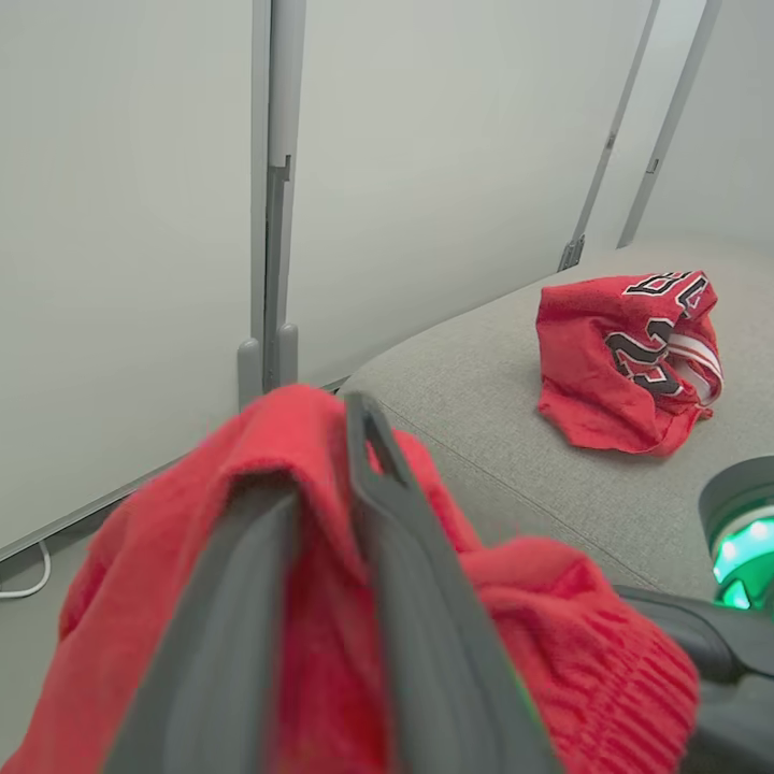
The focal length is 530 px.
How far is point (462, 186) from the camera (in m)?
1.006
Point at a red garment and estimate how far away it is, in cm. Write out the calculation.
Pixel: (624, 326)
Edges: (624, 277), (633, 453)
Apparent size = sqrt((633 - 624)**2 + (453 - 277)**2) = 176 px
Actual size ~ 15.2 cm
Distance = focal length * actual size / apparent size = 530 * 15.2 / 176 = 45.8 cm
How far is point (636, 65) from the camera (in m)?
1.228
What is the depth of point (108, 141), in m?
0.526
